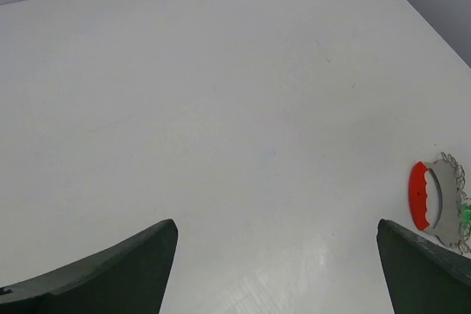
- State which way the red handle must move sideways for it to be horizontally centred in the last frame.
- Left
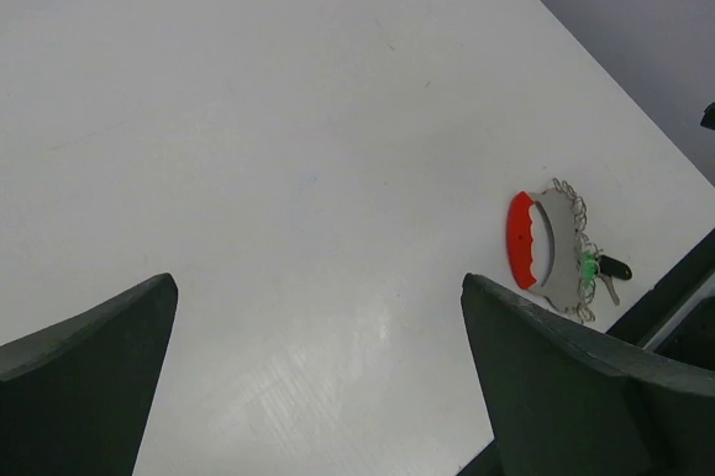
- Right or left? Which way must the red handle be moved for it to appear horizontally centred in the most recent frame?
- Left
